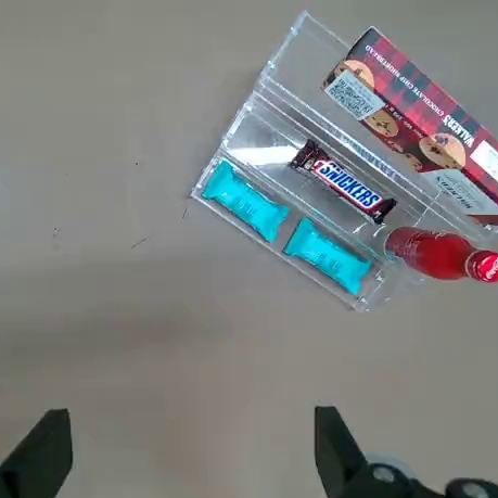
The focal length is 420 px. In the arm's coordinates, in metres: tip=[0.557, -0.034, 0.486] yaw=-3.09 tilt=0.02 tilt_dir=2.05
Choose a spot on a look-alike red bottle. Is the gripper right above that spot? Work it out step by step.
Look-alike red bottle: at (446, 259)
Going straight down, the gripper lands at: (212, 257)
Error right in the image ≈ 0.237 m
Error up in the image ≈ 0.019 m
Image right, in the arm's axes = (cos(yaw), sin(yaw)) = (cos(-3.09), sin(-3.09)) = (-0.999, -0.052)
Image up, in the arm's axes = (-sin(yaw), cos(yaw)) = (0.052, -0.999)
Move = error right × image right + error up × image up = 0.237 × (-0.999, -0.052) + 0.019 × (0.052, -0.999) = (-0.236, -0.031) m
Goal = tip + move = (0.557, -0.034) + (-0.236, -0.031) = (0.321, -0.065) m
Length of the move = √((-0.236)² + (-0.031)²) = 0.238 m
Lined up (within 0.02 m)? 0.238 ≥ 0.02, so no
